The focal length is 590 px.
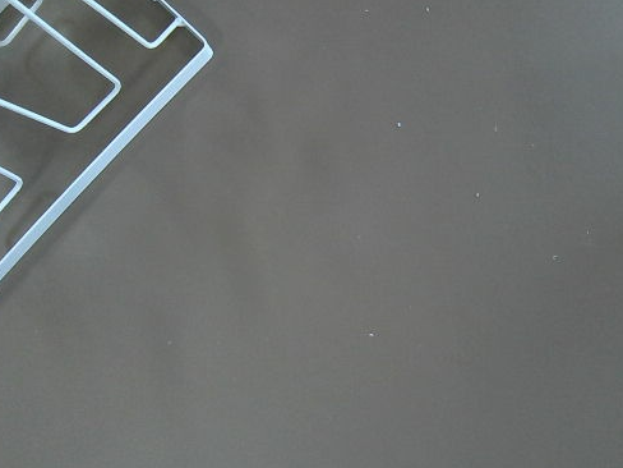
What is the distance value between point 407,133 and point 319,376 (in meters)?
0.161

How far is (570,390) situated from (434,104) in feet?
0.637

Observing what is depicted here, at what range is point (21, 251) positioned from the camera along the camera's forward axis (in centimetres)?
38.7

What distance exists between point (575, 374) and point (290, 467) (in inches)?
7.13

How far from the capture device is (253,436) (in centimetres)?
36.5

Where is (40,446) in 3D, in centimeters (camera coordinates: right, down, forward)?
(-16.8, 13.2, 37.8)

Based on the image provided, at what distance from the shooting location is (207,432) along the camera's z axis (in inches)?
14.49

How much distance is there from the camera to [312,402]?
36.3 centimetres

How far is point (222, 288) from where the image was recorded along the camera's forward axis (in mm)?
375

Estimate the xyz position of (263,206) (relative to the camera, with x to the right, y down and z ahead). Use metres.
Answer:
(-0.030, -0.017, 0.377)

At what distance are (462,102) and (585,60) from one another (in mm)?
82

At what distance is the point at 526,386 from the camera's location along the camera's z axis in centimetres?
35.1

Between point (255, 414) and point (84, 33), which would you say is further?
point (84, 33)

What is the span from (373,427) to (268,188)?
161 millimetres

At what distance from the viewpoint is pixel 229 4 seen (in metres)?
0.391

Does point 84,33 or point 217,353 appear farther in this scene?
point 84,33

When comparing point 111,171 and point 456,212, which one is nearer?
point 456,212

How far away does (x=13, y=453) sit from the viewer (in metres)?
0.379

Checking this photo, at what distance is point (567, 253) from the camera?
355 mm

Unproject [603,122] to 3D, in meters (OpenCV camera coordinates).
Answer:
(0.182, -0.070, 0.360)

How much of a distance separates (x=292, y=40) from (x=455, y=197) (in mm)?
145
